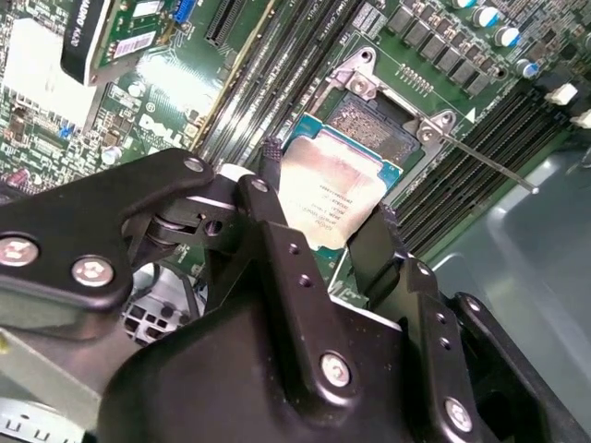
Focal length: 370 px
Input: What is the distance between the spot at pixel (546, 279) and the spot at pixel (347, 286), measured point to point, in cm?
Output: 12.7 centimetres.
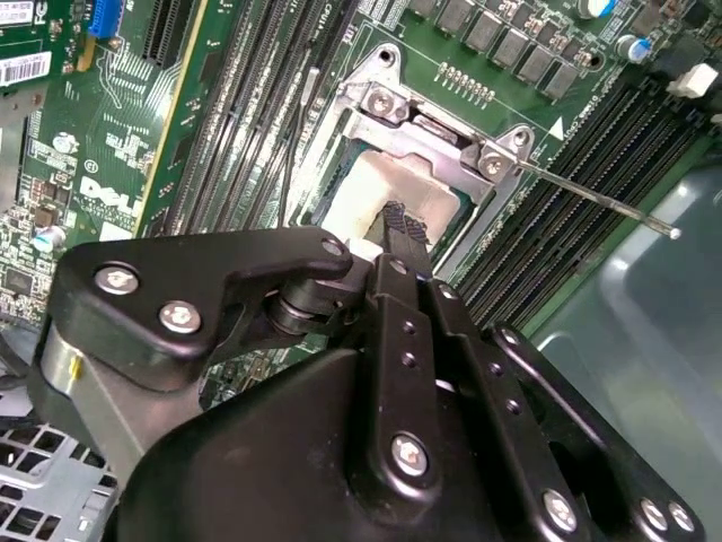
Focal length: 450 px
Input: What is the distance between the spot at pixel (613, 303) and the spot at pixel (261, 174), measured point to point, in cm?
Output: 14.7 centimetres.
